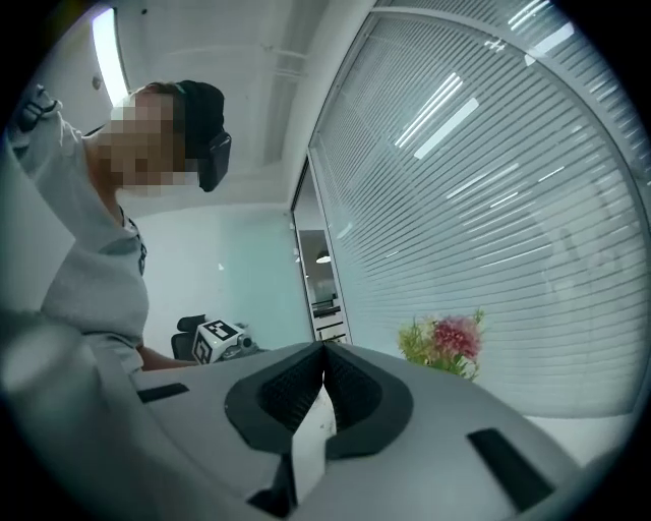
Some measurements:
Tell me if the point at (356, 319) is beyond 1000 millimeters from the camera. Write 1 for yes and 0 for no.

0

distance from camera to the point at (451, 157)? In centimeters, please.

Around 29.8 centimeters

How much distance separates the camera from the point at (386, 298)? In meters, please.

Around 0.589 meters

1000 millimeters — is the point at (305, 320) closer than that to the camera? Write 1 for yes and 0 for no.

0

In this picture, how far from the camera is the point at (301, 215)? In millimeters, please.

Around 2112 millimeters

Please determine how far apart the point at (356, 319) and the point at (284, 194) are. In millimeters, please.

Around 2067 millimeters

